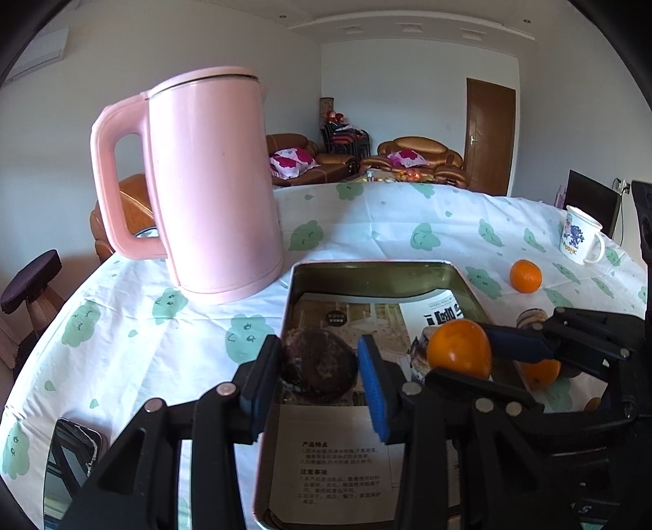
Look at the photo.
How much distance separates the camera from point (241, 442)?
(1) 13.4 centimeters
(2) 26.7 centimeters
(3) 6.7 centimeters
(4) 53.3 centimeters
(3) 6.7 centimeters
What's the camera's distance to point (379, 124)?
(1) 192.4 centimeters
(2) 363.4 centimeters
(2) 363.4 centimeters
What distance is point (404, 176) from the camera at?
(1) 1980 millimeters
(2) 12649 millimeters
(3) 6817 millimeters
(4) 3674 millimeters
(1) 1980 millimeters
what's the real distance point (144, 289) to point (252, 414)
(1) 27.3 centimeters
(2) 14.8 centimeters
(1) 27.3 centimeters
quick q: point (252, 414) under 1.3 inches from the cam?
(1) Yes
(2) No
(2) No
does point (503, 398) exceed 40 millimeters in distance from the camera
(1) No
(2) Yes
(2) Yes
